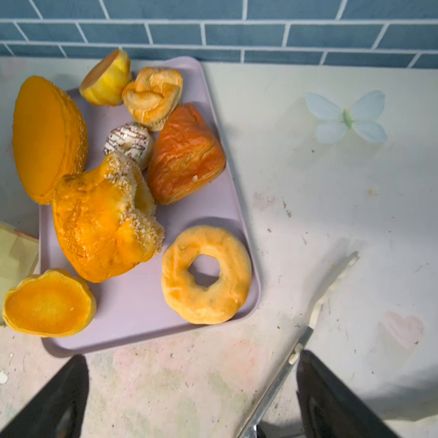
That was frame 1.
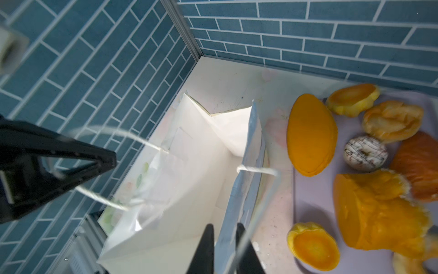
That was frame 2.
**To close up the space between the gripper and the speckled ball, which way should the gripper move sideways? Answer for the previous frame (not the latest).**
left

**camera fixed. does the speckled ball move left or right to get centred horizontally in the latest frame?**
left

